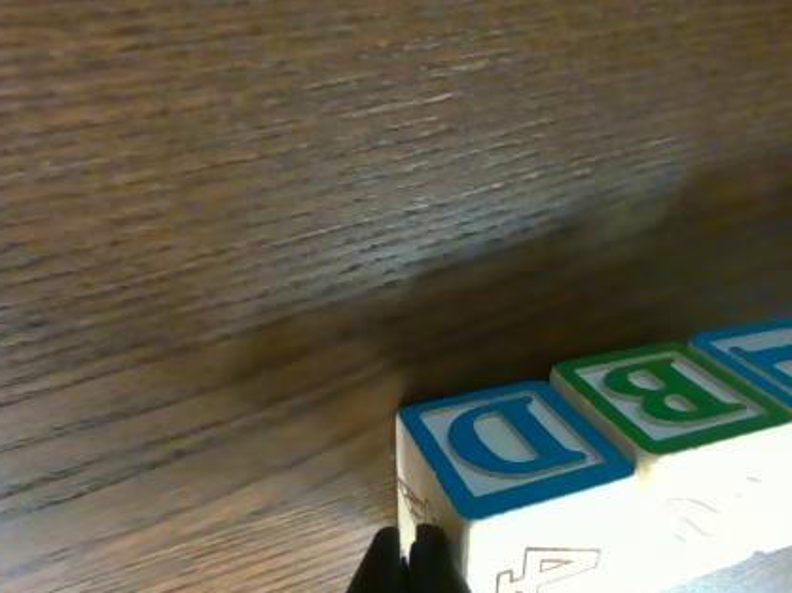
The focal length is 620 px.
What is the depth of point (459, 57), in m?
0.089
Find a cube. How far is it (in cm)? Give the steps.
Pixel: (681, 413)
Opposite edges: (642, 350), (757, 541)
Size in pixels = sqrt((757 - 642)^2 + (541 - 350)^2) = 223 px
Actual size ≈ 3.9 cm
Distance = focal length * actual size / size in pixels = 620 * 3.9 / 223 = 10.8 cm
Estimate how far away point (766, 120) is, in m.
0.119
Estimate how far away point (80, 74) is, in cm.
7.1
